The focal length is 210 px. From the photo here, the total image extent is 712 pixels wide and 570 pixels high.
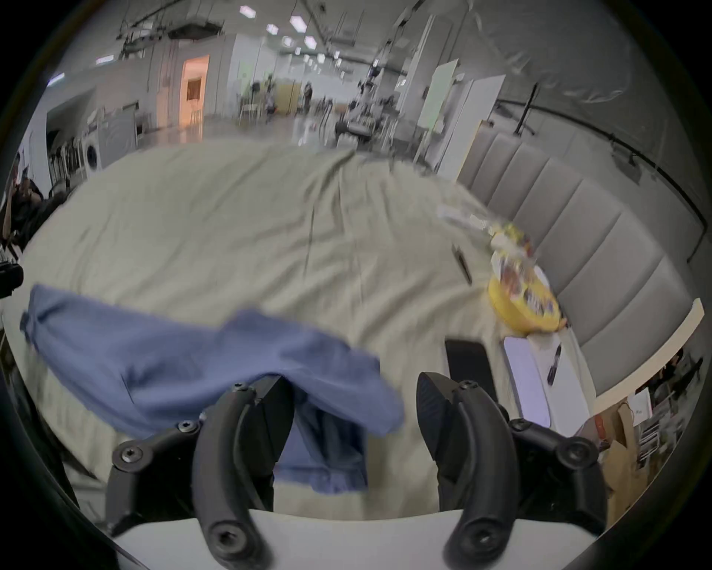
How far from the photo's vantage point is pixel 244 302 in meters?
0.23

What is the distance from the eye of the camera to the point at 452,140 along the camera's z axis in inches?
95.93

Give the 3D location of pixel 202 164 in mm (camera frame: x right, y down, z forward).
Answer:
(-480, -378, 469)

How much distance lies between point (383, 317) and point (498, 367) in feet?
0.62

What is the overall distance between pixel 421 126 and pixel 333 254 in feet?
13.33

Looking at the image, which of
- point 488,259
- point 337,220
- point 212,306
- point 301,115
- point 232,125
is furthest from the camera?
point 301,115

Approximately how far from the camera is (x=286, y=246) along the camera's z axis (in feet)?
1.00

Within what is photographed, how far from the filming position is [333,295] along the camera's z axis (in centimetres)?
26.7

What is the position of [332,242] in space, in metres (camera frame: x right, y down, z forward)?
(-0.039, -0.071, 0.338)

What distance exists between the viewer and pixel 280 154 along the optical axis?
0.61 meters

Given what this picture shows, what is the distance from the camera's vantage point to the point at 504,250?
1.360 feet

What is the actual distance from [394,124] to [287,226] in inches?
163.44

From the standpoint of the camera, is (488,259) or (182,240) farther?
(488,259)

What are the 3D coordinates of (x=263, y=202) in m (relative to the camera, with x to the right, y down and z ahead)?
(-0.185, -0.164, 0.373)

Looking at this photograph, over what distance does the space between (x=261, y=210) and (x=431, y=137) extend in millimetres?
4238

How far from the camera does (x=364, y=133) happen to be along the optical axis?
313.4 cm

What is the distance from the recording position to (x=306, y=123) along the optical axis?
14.344 ft

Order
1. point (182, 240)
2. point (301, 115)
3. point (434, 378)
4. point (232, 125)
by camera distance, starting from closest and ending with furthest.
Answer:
point (434, 378)
point (182, 240)
point (232, 125)
point (301, 115)

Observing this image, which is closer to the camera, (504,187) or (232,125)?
(504,187)

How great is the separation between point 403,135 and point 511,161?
508.7 cm

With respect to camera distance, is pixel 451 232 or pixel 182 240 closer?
pixel 182 240

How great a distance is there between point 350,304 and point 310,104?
7.47 meters

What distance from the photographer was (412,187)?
2.055 ft
